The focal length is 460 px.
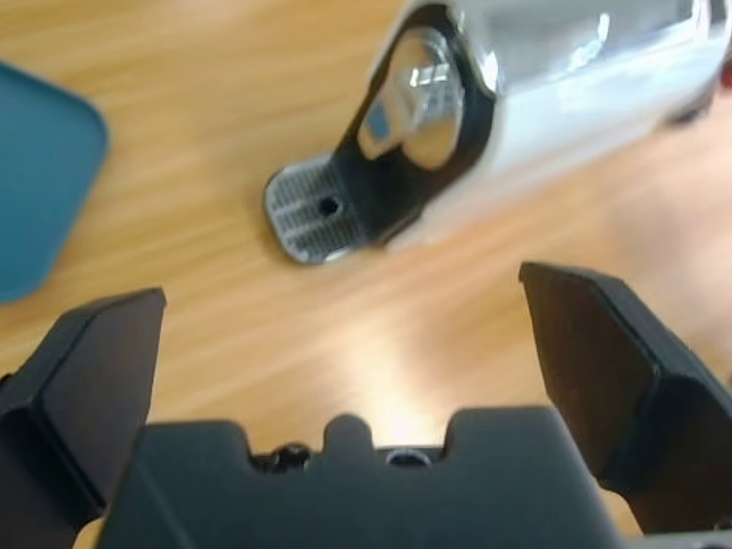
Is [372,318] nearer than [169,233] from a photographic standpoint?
No

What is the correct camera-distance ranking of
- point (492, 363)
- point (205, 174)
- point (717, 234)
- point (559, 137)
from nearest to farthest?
point (559, 137) → point (205, 174) → point (492, 363) → point (717, 234)

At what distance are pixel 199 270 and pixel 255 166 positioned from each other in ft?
0.336

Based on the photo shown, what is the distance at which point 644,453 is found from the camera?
0.081 m

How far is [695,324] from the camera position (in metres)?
0.549

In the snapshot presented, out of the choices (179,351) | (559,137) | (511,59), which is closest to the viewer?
(511,59)

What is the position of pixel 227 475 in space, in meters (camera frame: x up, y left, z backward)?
(-0.023, 0.016, -0.049)

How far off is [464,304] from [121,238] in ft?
0.994

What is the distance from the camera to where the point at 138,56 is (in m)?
0.384

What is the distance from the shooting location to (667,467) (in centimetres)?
7.8

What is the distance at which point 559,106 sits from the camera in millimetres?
266

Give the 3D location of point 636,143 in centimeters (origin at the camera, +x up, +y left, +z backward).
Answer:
(15.0, -31.3, -56.6)

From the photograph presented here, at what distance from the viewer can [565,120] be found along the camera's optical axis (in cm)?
27.4

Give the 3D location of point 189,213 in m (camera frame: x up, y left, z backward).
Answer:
(0.049, 0.143, -0.372)

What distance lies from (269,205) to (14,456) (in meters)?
0.315

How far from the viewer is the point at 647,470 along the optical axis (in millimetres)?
82

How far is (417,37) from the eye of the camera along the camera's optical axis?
0.255 m

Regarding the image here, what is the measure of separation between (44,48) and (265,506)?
0.442 meters

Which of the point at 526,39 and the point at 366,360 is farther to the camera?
the point at 366,360

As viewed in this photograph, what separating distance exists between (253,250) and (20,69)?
8.44 inches

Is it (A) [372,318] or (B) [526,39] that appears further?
(A) [372,318]

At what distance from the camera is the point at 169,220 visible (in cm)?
36.5
